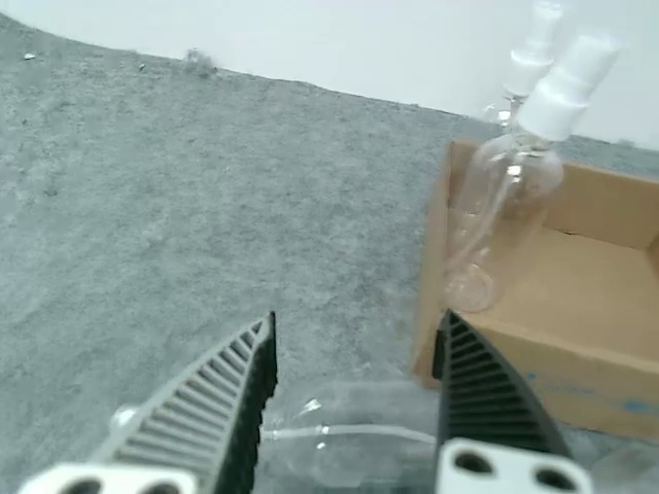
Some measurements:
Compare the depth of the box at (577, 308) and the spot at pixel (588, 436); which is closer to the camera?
spot at pixel (588, 436)

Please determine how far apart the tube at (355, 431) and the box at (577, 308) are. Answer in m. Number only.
0.161

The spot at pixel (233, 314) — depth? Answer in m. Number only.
0.249

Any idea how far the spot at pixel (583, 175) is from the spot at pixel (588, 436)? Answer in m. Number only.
0.161

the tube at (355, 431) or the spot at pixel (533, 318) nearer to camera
tube at (355, 431)

